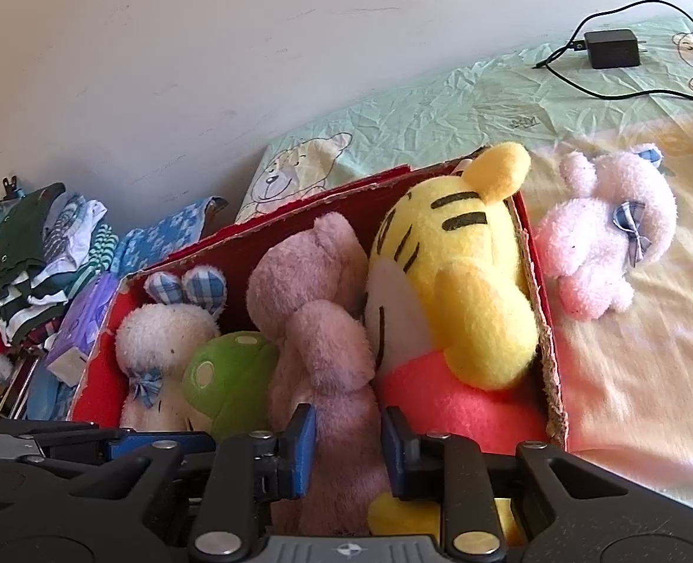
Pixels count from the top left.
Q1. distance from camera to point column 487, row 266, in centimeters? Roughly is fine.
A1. Roughly 14 centimeters from the viewpoint.

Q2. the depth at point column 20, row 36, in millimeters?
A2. It's 535 millimeters away.

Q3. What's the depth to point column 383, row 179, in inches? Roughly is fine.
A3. Estimated at 10 inches.

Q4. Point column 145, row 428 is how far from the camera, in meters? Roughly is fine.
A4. 0.26 meters, roughly.

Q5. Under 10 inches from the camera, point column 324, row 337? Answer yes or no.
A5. yes

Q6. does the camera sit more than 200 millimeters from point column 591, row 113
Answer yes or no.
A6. yes

